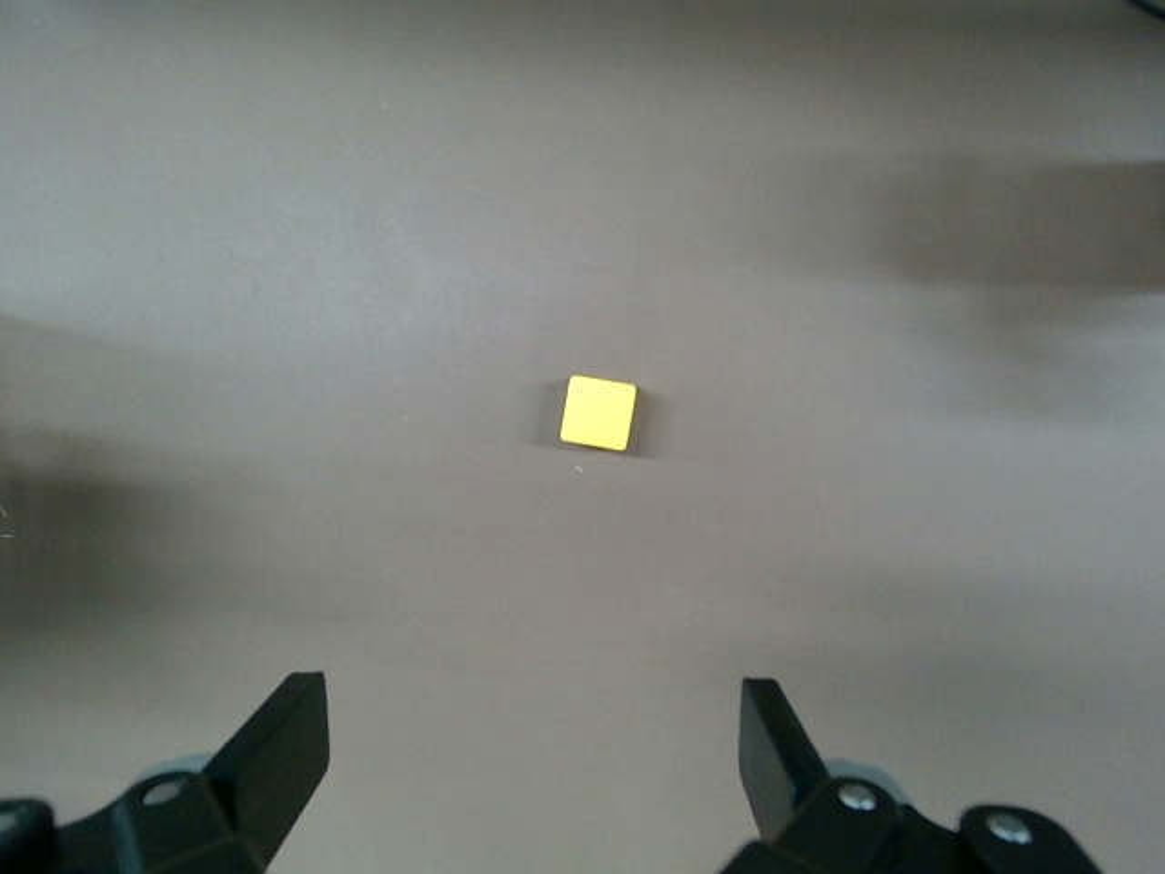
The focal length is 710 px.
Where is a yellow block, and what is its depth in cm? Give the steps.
Position in the image: (601, 405)
Edges: (564, 407), (630, 418)
Apparent size = √((630 − 564)² + (418 − 407)²) = 67 px
Actual size ≈ 5.0 cm
Depth = focal length × actual size ÷ apparent size = 710 × 5.0 ÷ 67 = 53.0 cm
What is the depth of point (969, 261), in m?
0.537
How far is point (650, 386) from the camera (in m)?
0.566
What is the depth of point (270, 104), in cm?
57.4
